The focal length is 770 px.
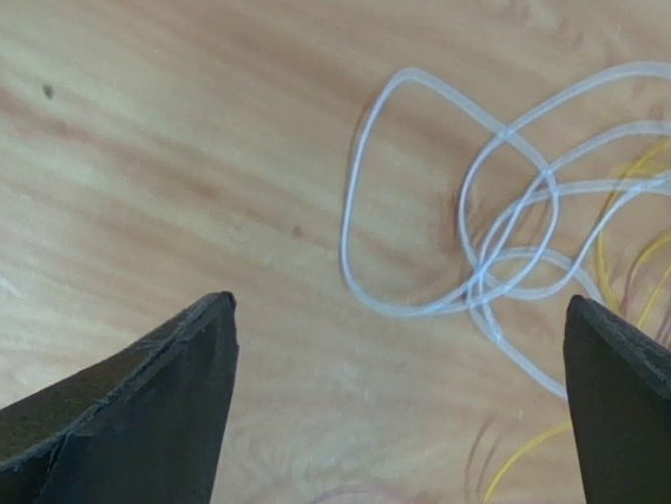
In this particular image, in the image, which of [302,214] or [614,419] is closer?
[614,419]

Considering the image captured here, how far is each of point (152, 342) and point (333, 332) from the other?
195 mm

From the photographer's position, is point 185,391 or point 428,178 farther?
point 428,178

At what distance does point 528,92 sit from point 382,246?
0.312 feet

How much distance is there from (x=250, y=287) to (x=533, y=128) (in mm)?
141

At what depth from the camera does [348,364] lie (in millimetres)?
313

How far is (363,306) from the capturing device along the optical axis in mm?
313

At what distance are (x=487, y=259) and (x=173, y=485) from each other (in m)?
0.234

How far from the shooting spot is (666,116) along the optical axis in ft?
1.142

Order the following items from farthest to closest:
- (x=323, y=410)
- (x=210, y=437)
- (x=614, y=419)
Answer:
1. (x=323, y=410)
2. (x=210, y=437)
3. (x=614, y=419)

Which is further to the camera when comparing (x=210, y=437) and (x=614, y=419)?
(x=210, y=437)

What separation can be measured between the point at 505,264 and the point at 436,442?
8.1cm

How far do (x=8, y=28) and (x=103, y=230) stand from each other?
77mm

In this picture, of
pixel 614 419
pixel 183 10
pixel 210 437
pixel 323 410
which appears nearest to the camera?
pixel 614 419

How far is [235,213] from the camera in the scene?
0.975 ft

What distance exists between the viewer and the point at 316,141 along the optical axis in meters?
0.304

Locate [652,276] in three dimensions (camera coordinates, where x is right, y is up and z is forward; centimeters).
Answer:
(15.0, -1.2, 35.0)

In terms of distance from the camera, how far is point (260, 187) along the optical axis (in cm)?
29.9

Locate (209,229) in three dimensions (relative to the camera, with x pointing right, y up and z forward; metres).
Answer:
(-0.047, 0.009, 0.295)

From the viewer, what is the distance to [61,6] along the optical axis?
277mm

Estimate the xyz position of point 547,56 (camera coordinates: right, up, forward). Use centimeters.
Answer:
(9.5, 8.7, 33.0)

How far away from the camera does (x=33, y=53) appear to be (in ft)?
0.904

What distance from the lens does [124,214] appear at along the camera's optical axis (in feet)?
0.940
